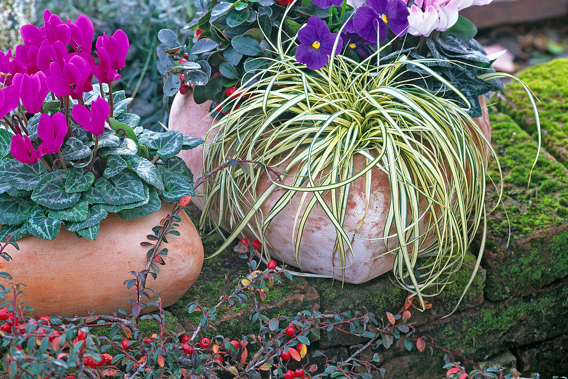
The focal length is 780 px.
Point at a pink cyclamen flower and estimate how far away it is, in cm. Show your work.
Location: (111, 55)
Endpoints: (104, 82), (118, 29)
Apparent size = √((118 − 104)² + (82 − 29)²) = 55 px
Physical size ≈ 4.1 cm
Depth = focal length × physical size ÷ apparent size = 780 × 4.1 ÷ 55 = 58.1 cm
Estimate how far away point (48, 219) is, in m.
0.59
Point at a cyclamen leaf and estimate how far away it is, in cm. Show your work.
Location: (117, 189)
Endpoints: (86, 195), (142, 185)
Apparent size = √((142 − 86)² + (195 − 185)²) = 57 px
Physical size ≈ 4.4 cm
Depth = focal length × physical size ÷ apparent size = 780 × 4.4 ÷ 57 = 60.2 cm
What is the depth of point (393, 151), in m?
0.62
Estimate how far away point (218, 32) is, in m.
0.70
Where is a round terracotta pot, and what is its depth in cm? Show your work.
Location: (316, 221)
Endpoints: (168, 124), (392, 250)
Apparent size = √((392 − 168)² + (250 − 124)²) = 257 px
Physical size ≈ 21.3 cm
Depth = focal length × physical size ÷ apparent size = 780 × 21.3 ÷ 257 = 64.6 cm
